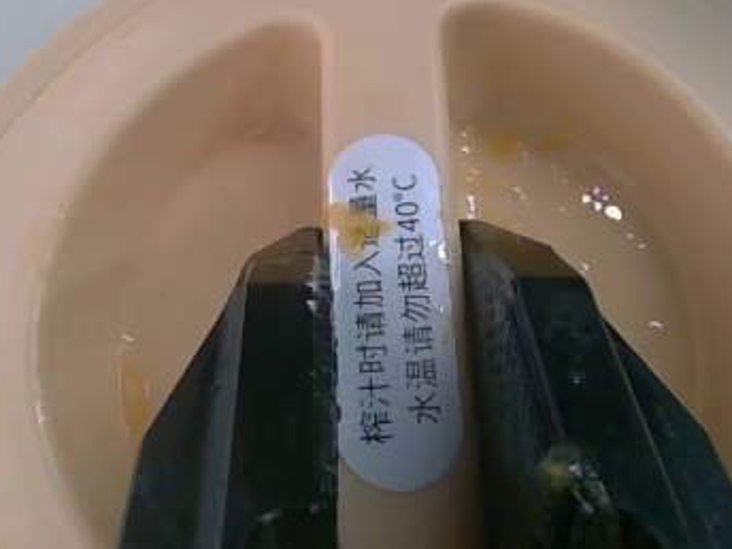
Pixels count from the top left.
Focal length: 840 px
Prompt: Any idea how far the point at x=111, y=205 is from the point at x=479, y=450?
[a] 1 centimetre [b] 4 centimetres [c] 2 centimetres [d] 6 centimetres
Response: [d]

Prompt: Does the gap between the lens and the point at x=716, y=290 exceed 20 centimetres?
[a] Yes [b] No
Response: [b]

Prompt: Tell me how far into the scene the point at x=56, y=179 sits, measured from the camera.
[a] 5 centimetres [b] 11 centimetres
Response: [b]

Prompt: What's the distance to the point at x=430, y=211 from the camera position?
[a] 9 centimetres [b] 3 centimetres [c] 5 centimetres
Response: [a]

Prompt: Tell me if the point at x=535, y=375 is nearer to the camera than 9 centimetres.
[a] Yes [b] No
Response: [a]

Prompt: Of the point at x=479, y=450 and the point at x=111, y=205, which is a longer way from the camera?
[a] the point at x=111, y=205 [b] the point at x=479, y=450
Response: [a]

Prompt: What's the z-distance of the point at x=720, y=224 from the camera?
[a] 11 centimetres [b] 5 centimetres [c] 23 centimetres
Response: [a]

